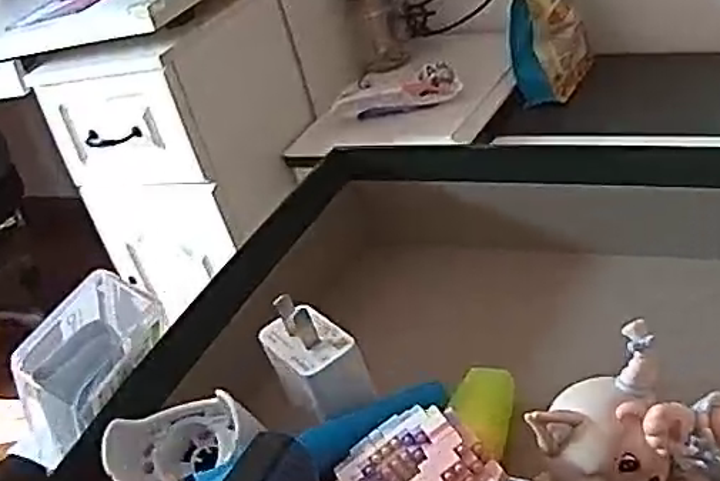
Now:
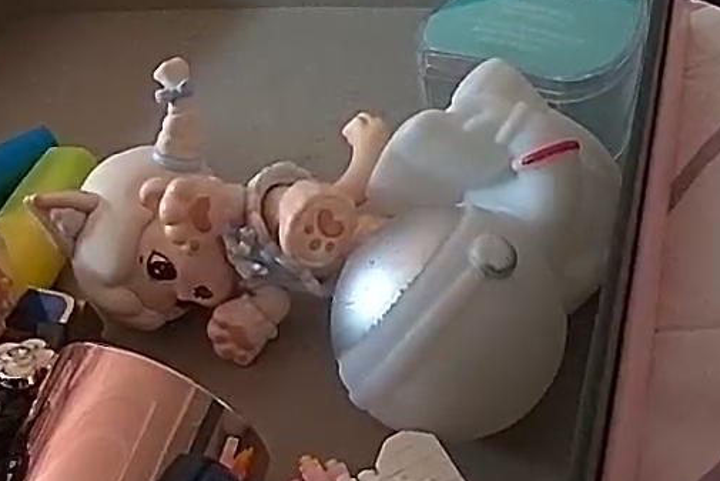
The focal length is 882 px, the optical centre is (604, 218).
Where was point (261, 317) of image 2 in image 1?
out of view
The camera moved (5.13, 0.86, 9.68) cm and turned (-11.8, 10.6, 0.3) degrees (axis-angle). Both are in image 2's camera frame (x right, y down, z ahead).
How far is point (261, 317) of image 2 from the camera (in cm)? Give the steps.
Same point in image 1: out of view, so can't triangulate
Estimated depth ≈ 17.5 cm
